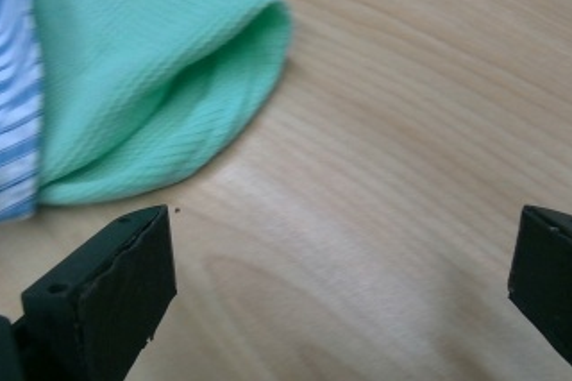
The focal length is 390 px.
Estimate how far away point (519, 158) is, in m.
0.131
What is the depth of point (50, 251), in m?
0.123
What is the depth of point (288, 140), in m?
0.136
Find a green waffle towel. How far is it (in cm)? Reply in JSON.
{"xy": [165, 49], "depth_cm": 12.9}
